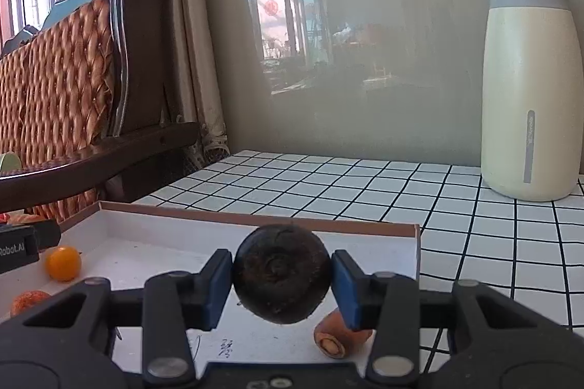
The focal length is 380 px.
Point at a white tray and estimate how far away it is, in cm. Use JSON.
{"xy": [168, 230], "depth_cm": 36.3}
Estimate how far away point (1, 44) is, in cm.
147.2
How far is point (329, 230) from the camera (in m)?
0.300
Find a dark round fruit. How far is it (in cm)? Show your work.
Pixel: (282, 273)
Opposite edges: (252, 312), (310, 231)
Span in the image = √((310 − 252)² + (312 − 231)²) = 100 px
Actual span ≈ 3.6 cm
Distance from the camera = focal length × actual span / span in the image = 380 × 3.6 / 100 = 13.7 cm
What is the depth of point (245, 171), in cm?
59.7
